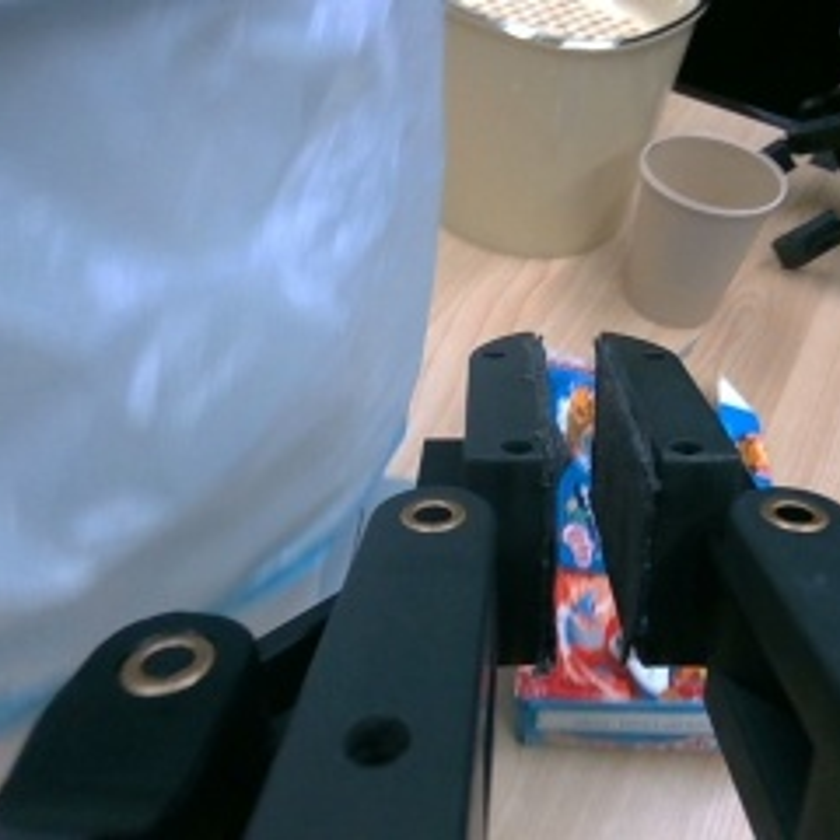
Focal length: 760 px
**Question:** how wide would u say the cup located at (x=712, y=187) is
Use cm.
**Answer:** Something like 6.2 cm.

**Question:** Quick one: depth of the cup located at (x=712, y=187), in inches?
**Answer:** About 16.3 in.

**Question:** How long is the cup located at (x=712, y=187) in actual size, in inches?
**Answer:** Roughly 3.9 in.

